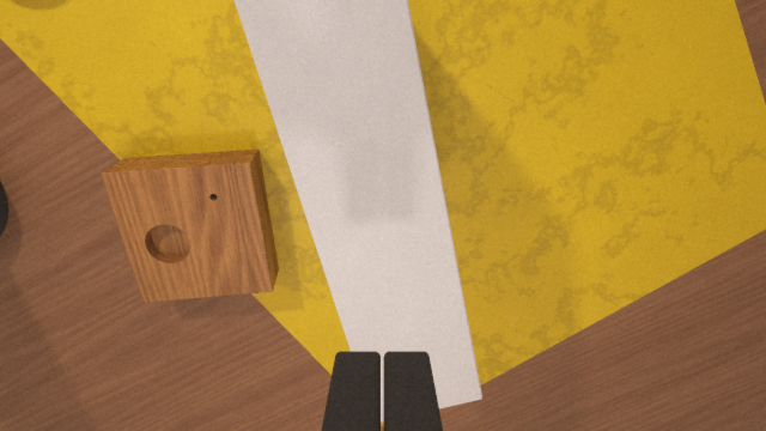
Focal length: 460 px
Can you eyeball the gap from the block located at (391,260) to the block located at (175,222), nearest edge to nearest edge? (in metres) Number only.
0.046
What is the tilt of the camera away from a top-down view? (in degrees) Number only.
24
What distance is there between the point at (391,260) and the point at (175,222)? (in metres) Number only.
0.175
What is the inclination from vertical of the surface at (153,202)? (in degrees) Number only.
90
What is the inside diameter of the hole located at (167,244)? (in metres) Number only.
0.026
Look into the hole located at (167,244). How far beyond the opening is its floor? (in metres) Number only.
0.009
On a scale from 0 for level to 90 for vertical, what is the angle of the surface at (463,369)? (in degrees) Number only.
0
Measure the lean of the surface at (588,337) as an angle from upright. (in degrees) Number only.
90
